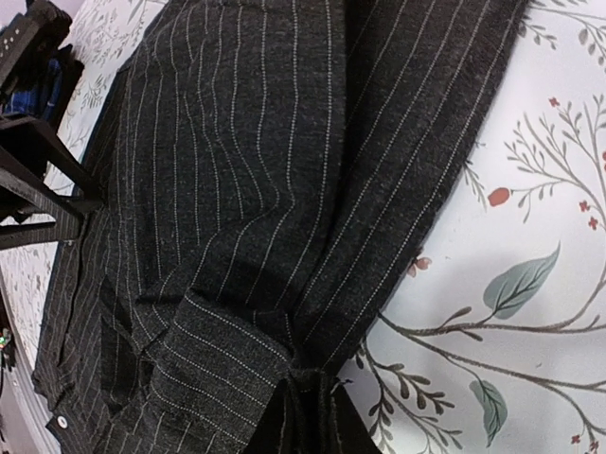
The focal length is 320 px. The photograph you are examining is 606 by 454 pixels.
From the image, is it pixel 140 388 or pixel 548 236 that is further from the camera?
pixel 140 388

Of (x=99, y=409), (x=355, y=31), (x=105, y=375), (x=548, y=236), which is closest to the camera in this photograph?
(x=548, y=236)

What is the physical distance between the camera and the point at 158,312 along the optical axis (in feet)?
0.406

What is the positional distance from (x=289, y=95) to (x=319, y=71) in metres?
0.013

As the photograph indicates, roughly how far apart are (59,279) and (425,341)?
0.284 meters

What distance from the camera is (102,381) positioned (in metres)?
0.139

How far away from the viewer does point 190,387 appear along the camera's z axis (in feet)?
0.342

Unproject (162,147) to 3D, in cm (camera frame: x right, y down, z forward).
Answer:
(-6.9, -3.8, 14.3)

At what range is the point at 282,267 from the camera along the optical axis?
11.2 cm

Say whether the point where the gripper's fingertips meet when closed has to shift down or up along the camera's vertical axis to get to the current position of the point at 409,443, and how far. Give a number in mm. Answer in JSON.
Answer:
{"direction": "down", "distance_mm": 30}

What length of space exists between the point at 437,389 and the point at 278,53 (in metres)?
0.130

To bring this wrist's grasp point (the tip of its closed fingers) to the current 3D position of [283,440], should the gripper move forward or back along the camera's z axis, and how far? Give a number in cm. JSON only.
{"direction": "back", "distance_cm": 3.3}

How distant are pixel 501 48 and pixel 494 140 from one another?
0.036m

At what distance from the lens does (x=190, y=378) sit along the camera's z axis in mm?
104

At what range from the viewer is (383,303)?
0.106 m

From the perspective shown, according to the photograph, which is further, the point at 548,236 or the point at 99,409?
the point at 99,409

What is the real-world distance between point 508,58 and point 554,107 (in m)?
0.027

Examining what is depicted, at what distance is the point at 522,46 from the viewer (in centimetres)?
9.5

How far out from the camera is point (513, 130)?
96 millimetres

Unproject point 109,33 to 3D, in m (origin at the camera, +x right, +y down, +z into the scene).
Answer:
(-0.225, -0.221, 0.279)

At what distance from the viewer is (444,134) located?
9.7 centimetres

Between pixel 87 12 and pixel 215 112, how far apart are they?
508 millimetres

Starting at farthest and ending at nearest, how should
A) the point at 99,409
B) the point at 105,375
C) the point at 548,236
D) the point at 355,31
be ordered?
1. the point at 99,409
2. the point at 105,375
3. the point at 355,31
4. the point at 548,236

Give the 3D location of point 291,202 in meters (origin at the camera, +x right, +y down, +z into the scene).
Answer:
(-0.005, -0.008, 0.108)

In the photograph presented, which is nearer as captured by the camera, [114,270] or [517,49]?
[517,49]

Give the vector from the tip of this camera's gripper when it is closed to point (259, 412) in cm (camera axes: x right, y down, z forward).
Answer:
(-1.6, 0.9, -0.1)

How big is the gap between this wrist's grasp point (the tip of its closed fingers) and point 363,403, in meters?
0.030
